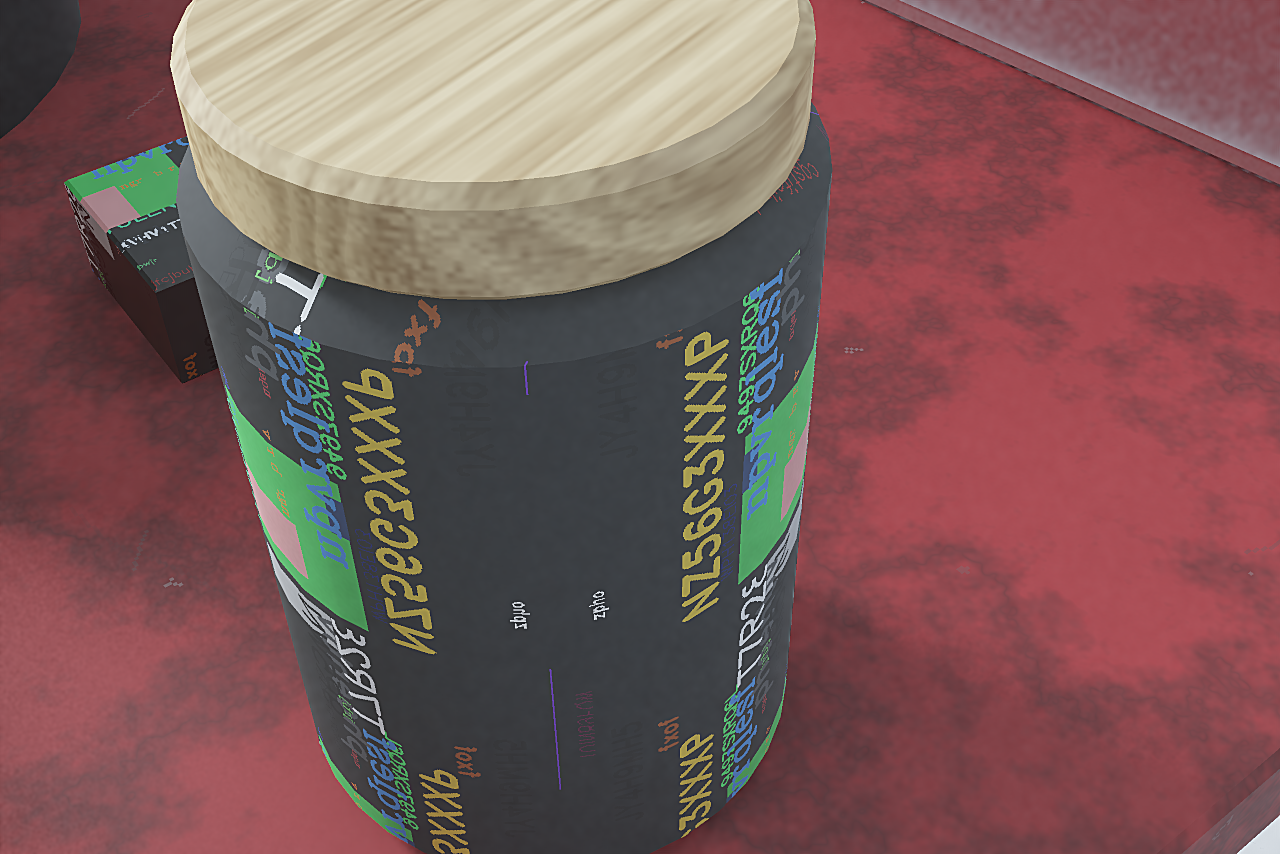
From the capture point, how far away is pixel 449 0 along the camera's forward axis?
0.589ft

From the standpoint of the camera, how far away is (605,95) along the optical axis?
0.16 metres

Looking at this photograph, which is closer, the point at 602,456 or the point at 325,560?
the point at 602,456

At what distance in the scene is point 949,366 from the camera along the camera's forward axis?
1.073 feet

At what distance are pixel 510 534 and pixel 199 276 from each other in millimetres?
47

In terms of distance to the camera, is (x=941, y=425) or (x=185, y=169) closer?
(x=185, y=169)

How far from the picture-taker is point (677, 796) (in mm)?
231

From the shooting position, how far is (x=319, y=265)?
163 mm

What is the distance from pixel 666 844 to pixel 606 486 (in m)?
0.08

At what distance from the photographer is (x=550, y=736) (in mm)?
210

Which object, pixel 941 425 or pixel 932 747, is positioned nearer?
pixel 932 747

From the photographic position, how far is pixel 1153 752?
0.844 feet

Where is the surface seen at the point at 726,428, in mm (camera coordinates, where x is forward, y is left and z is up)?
(183, -10, 0)

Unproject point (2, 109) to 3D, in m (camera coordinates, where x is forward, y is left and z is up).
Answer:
(0.391, 0.162, 0.080)

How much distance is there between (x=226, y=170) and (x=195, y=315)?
6.30 inches

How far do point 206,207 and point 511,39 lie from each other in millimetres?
41

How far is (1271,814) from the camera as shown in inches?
10.81
